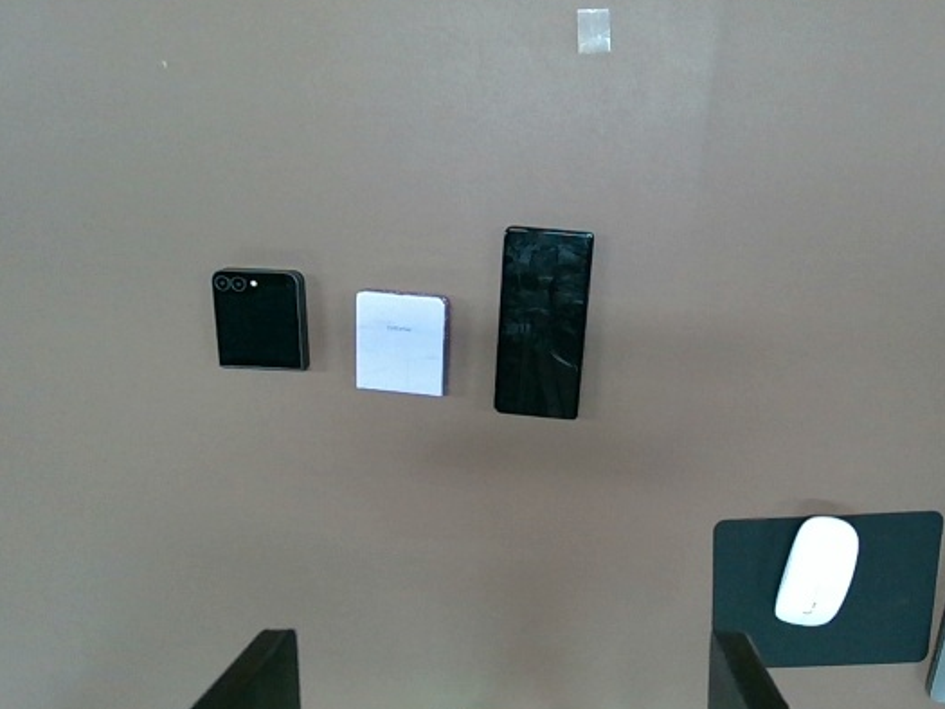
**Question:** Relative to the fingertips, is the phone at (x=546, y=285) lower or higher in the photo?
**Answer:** higher

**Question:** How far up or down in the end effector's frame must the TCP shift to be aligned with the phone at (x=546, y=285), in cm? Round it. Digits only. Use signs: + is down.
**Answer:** -11

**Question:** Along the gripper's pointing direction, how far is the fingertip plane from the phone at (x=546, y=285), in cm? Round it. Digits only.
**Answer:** 41

